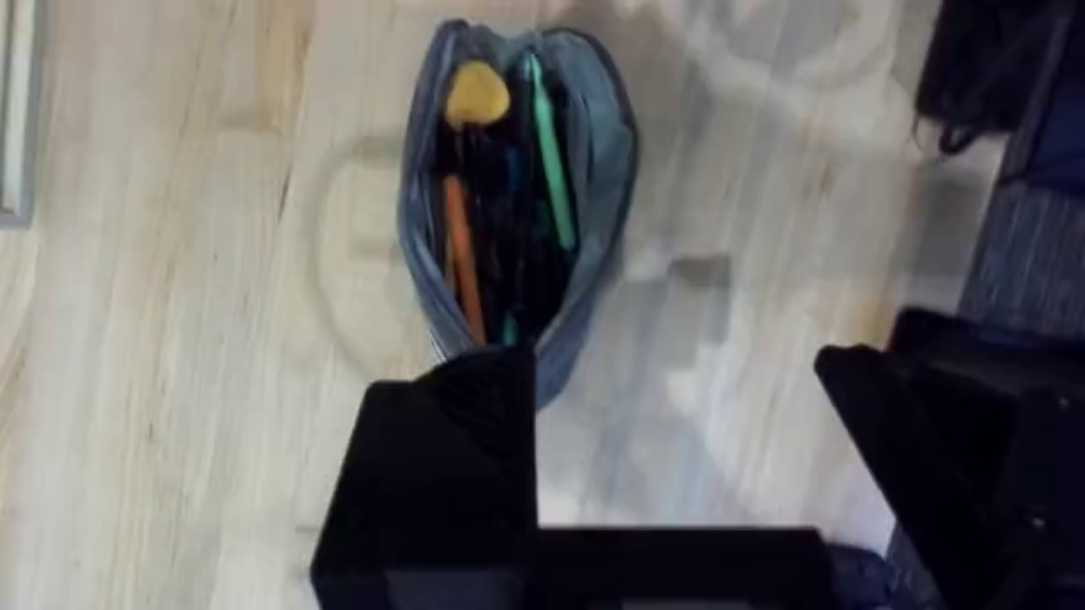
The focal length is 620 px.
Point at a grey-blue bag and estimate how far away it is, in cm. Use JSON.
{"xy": [592, 153], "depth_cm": 33.7}
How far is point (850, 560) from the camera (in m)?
0.422
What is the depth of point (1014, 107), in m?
0.390
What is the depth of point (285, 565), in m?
0.409
